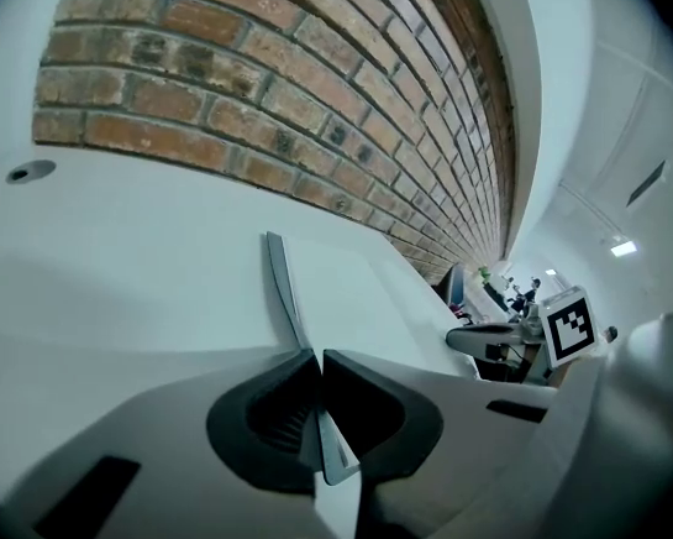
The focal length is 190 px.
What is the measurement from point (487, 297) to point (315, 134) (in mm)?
1995

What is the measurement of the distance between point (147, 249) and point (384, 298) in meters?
0.248

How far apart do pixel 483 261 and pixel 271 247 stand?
117.27 inches

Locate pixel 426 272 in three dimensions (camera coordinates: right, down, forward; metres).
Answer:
(0.574, 0.021, 1.146)

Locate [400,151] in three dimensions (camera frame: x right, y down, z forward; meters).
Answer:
(0.160, -0.283, 0.400)

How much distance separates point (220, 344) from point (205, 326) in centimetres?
1.4

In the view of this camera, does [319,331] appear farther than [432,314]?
No

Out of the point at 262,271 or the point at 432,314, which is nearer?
the point at 262,271

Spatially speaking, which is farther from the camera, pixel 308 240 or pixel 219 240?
pixel 308 240

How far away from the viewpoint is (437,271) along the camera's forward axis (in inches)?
50.18

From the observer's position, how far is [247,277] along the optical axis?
0.467ft

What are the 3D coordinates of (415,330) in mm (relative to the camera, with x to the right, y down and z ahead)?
(98, 75, 220)

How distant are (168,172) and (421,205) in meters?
0.678

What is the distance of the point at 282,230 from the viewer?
234 mm

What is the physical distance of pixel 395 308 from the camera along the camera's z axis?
0.762 ft

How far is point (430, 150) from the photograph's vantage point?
0.440 meters

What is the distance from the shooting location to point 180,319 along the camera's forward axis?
86mm

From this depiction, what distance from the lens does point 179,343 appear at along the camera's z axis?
77mm

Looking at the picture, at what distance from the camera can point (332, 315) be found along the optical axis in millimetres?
159

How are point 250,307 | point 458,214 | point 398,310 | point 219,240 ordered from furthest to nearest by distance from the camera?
point 458,214
point 398,310
point 219,240
point 250,307

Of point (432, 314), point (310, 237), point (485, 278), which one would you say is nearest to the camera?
point (310, 237)

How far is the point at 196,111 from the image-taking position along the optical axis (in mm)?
170

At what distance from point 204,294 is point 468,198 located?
3.325 feet
